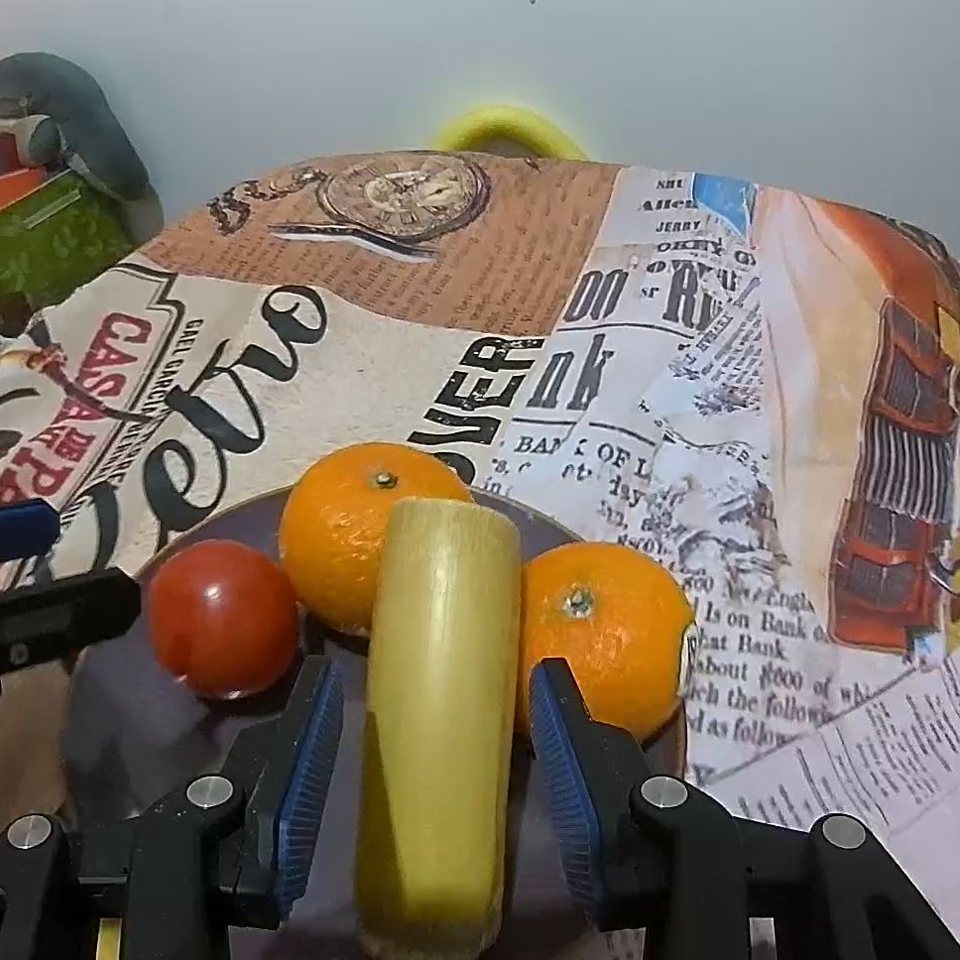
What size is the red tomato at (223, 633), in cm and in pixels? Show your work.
True size ≈ 4.9 cm
Opposite edges: (214, 540), (231, 700)
Apparent size = √((231 − 214)² + (700 − 540)²) = 161 px
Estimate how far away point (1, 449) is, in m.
0.30
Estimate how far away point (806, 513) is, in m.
0.21
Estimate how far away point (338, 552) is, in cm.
18.1
